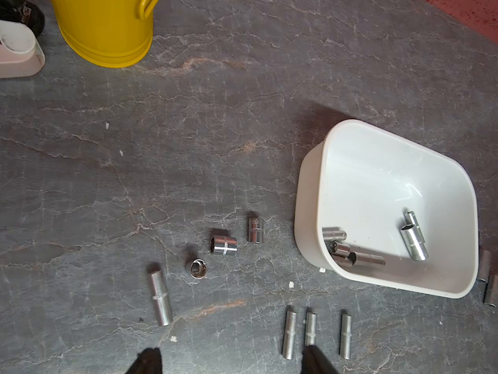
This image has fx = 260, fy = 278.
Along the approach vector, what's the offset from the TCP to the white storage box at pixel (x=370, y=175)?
11.5 inches
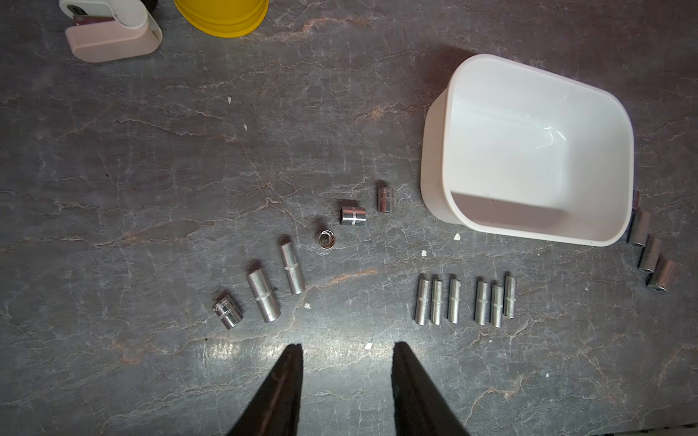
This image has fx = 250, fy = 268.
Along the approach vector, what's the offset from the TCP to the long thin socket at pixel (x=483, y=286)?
6.5 inches
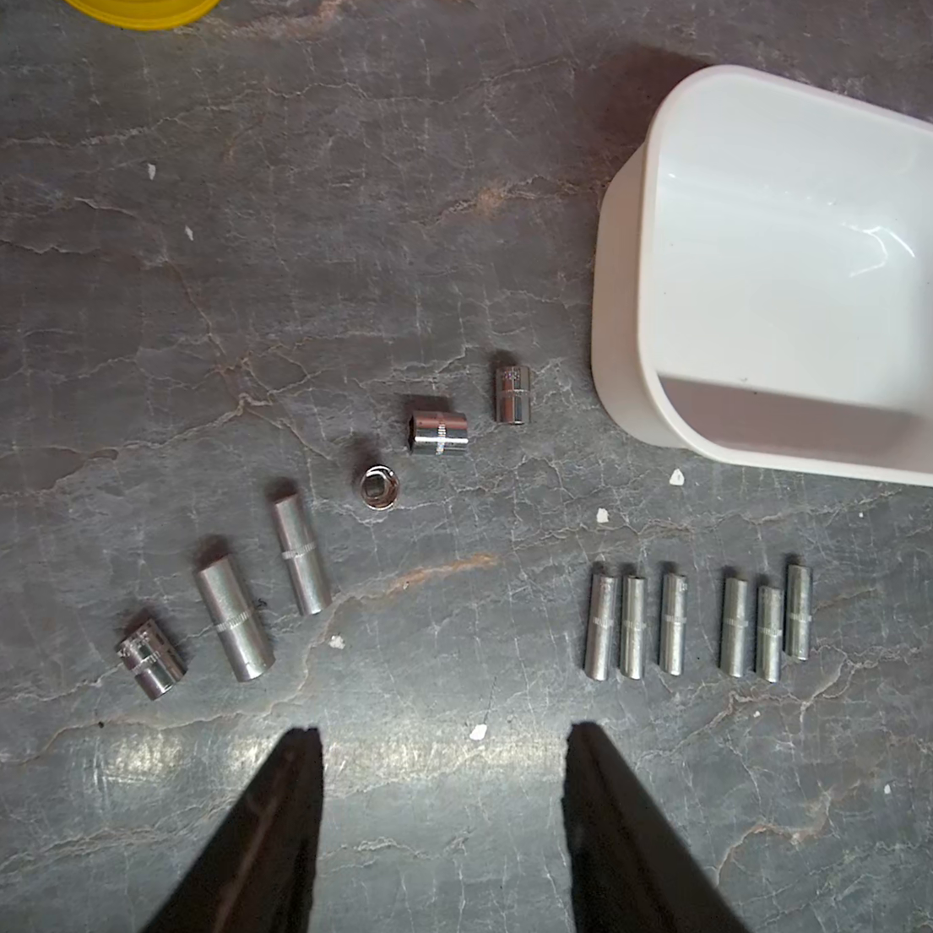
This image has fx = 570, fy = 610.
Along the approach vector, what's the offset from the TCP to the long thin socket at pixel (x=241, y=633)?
4.4 inches
